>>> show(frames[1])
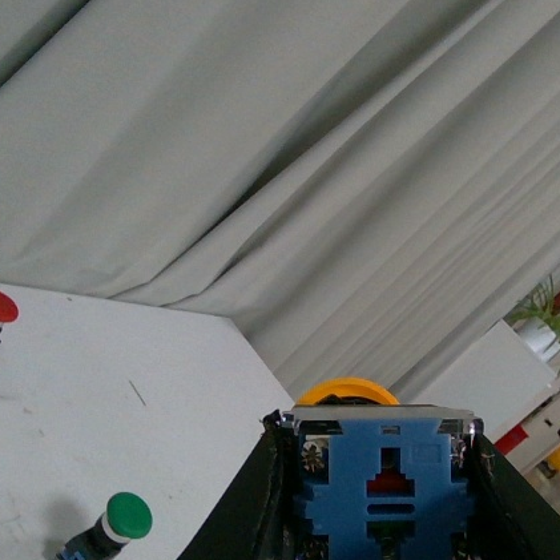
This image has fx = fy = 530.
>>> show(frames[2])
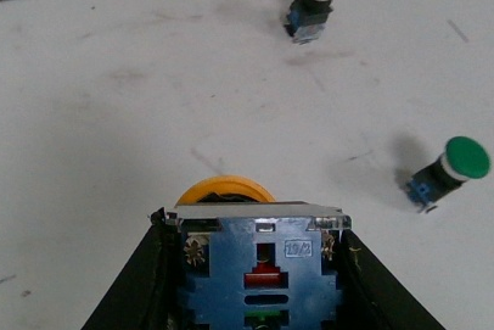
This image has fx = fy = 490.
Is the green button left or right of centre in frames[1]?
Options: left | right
left
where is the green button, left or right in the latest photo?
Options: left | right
right
